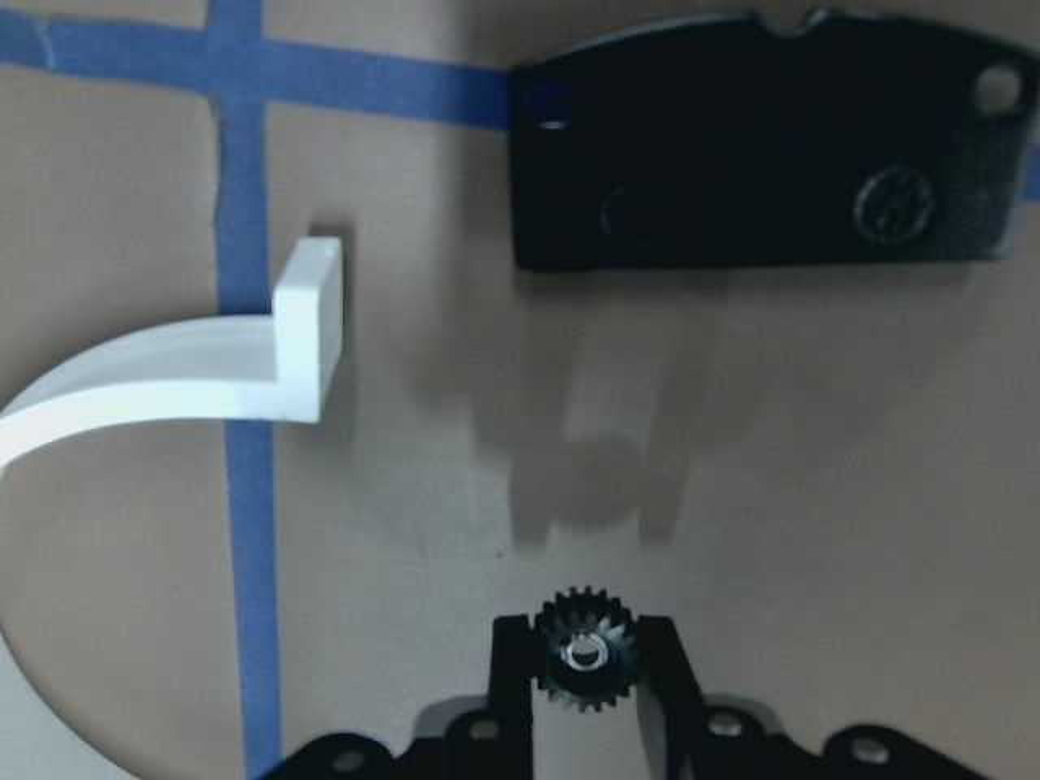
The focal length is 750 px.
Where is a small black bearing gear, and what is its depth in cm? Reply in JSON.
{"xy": [587, 629], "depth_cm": 14.4}
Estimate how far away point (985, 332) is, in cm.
15.1
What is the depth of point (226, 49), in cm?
12.5
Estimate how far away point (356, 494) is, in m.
0.166
